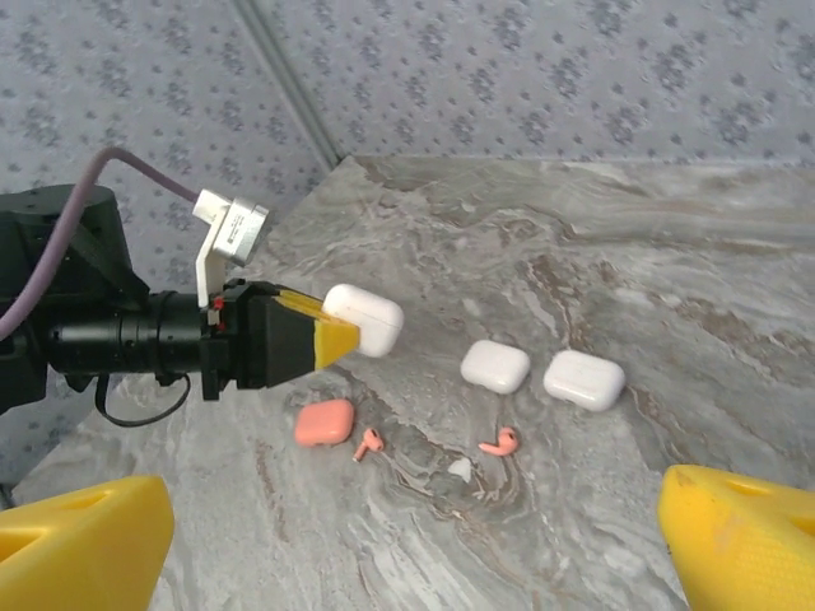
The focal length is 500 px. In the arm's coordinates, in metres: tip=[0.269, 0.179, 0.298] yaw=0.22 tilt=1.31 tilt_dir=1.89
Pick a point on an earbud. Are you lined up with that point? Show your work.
Earbud: at (507, 439)
Where the gripper would land if lowered straight down: below the image
Error right in the image ≈ -0.023 m
Error up in the image ≈ 0.176 m
Image right, in the arm's axes = (cos(yaw), sin(yaw)) = (cos(0.22), sin(0.22)) = (0.976, 0.218)
Image up, in the arm's axes = (-sin(yaw), cos(yaw)) = (-0.218, 0.976)
Move = error right × image right + error up × image up = -0.023 × (0.976, 0.218) + 0.176 × (-0.218, 0.976) = (-0.061, 0.167) m
New position = tip + move = (0.269, 0.179) + (-0.061, 0.167) = (0.208, 0.346) m
Distance to move = √((-0.061)² + 0.167²) = 0.178 m
Lined up (within 0.02 m)? 0.178 ≥ 0.02, so no
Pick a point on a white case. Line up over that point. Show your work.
White case: at (587, 381)
Where the gripper would land if lowered straight down: below the image
Error right in the image ≈ 0.049 m
Error up in the image ≈ 0.205 m
Image right, in the arm's axes = (cos(yaw), sin(yaw)) = (cos(0.22), sin(0.22)) = (0.976, 0.218)
Image up, in the arm's axes = (-sin(yaw), cos(yaw)) = (-0.218, 0.976)
Move = error right × image right + error up × image up = 0.049 × (0.976, 0.218) + 0.205 × (-0.218, 0.976) = (0.003, 0.211) m
New position = tip + move = (0.269, 0.179) + (0.003, 0.211) = (0.272, 0.390) m
Distance to move = √(0.003² + 0.211²) = 0.211 m
Already lined up (within 0.02 m)? 0.211 ≥ 0.02, so no
